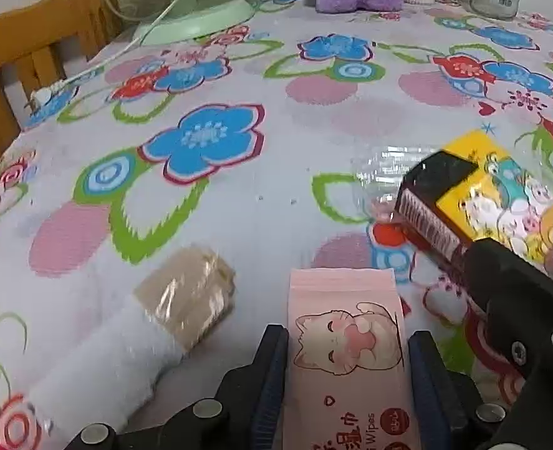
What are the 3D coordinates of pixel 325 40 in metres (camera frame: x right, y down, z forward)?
(0.043, -0.186, 0.355)

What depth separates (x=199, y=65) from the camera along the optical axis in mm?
344

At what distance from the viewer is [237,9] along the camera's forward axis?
17.92 inches

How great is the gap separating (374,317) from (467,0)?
0.591 metres

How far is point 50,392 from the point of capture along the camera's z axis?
0.107 metres

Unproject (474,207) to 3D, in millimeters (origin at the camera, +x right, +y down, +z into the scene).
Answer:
(72, -7, 128)

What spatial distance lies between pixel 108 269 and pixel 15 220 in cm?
10.6

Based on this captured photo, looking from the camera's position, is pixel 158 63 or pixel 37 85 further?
pixel 37 85

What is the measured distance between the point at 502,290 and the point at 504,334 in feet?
0.041

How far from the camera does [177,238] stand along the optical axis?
0.179 meters

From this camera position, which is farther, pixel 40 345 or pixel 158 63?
pixel 158 63

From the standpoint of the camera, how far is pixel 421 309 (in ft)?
0.438

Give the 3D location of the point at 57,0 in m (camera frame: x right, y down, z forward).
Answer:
(-0.383, -0.366, 0.480)

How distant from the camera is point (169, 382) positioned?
127mm

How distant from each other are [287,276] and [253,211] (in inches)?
1.71

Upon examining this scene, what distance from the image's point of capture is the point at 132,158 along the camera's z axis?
237 millimetres

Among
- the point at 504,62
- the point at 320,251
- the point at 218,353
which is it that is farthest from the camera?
the point at 504,62

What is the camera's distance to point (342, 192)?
186mm

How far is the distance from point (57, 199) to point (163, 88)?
14.6cm

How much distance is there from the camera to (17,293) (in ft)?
0.551

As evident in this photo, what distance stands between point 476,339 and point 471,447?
0.230 feet

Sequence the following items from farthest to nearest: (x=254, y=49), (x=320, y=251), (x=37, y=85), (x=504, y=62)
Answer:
(x=37, y=85), (x=254, y=49), (x=504, y=62), (x=320, y=251)

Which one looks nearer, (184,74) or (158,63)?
(184,74)
